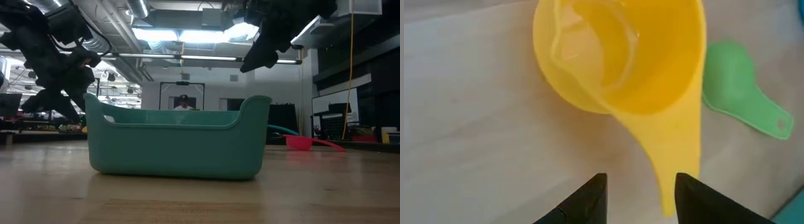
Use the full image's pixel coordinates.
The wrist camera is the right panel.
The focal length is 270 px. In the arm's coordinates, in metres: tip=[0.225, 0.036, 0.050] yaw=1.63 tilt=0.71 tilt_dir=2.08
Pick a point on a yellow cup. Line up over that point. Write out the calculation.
Yellow cup: pixel (621, 49)
Where the gripper would land: (571, 164)
Error right in the picture ≈ 0.028 m
Error up in the picture ≈ 0.066 m
Picture right, in the arm's axes = (cos(yaw), sin(yaw)) = (cos(1.63), sin(1.63)) = (-0.059, 0.998)
Picture up, in the arm's axes = (-sin(yaw), cos(yaw)) = (-0.998, -0.059)
Move = error right · picture right + error up · picture up = 0.028 · (-0.059, 0.998) + 0.066 · (-0.998, -0.059) = (-0.068, 0.024) m
Target = tip + move = (0.225, 0.036) + (-0.068, 0.024) = (0.157, 0.060) m
Distance to move = √((-0.068)² + 0.024²) = 0.072 m
Already lined up (within 0.02 m)? 0.072 ≥ 0.02, so no
